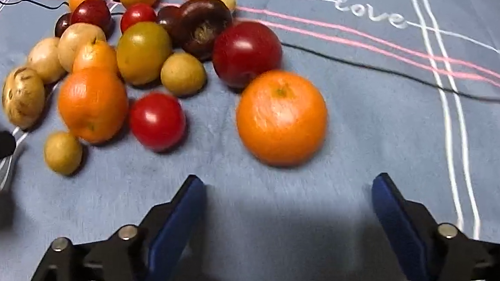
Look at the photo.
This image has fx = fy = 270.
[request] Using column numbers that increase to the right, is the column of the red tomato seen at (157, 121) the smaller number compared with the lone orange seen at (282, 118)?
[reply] yes
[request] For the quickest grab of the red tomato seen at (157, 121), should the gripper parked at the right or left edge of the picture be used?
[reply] left
